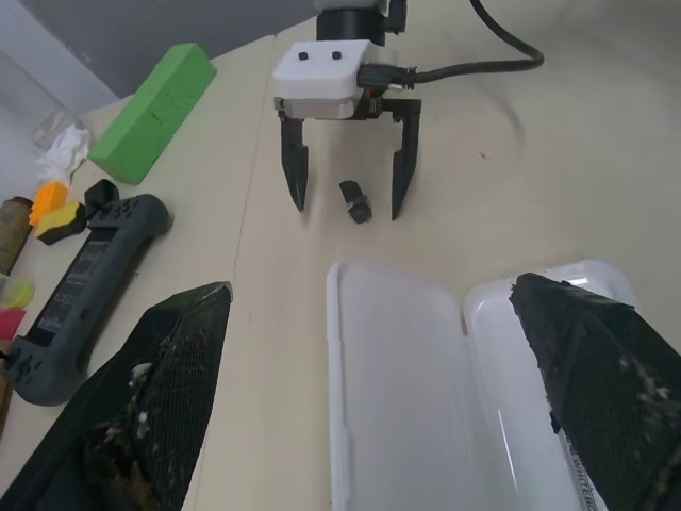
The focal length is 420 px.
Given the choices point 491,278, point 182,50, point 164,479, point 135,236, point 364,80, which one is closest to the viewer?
point 164,479

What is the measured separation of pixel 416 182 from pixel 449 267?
0.266 ft

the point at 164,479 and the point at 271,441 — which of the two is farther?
the point at 271,441

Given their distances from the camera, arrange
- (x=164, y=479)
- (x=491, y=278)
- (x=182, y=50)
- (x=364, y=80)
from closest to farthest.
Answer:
(x=164, y=479)
(x=364, y=80)
(x=491, y=278)
(x=182, y=50)

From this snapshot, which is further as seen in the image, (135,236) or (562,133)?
(135,236)

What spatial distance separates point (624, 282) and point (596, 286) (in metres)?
0.014

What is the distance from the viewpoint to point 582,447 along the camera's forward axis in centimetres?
7.5

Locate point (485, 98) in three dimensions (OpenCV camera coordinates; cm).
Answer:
(11.8, -12.9, 33.8)

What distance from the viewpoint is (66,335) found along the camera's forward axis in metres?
0.367

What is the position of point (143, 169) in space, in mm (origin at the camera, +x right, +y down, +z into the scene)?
(-244, -109, 517)

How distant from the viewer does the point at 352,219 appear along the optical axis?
0.336 meters

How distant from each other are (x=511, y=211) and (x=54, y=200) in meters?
0.582

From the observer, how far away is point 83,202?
558 mm

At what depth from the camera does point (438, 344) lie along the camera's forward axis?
23.0 cm

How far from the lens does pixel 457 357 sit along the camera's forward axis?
235 millimetres

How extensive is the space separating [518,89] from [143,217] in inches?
14.08

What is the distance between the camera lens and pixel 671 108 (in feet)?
0.881

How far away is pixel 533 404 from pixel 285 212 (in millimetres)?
246

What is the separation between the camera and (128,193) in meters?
0.519

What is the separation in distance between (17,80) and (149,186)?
0.282m

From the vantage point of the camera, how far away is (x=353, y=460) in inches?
6.50

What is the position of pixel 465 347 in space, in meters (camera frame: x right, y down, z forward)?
(0.073, 0.052, 0.244)

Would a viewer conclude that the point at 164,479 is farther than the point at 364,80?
No
